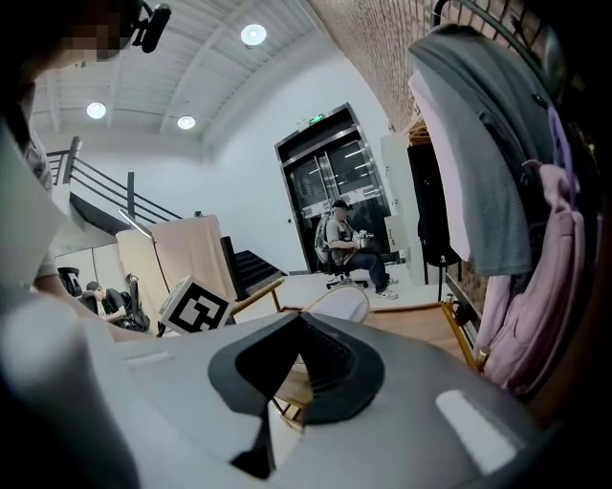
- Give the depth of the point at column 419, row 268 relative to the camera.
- around 1.40 m
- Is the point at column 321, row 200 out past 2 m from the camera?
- yes
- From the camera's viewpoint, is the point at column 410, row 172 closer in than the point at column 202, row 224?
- yes
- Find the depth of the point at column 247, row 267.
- around 3.35 m
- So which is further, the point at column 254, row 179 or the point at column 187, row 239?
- the point at column 254, row 179
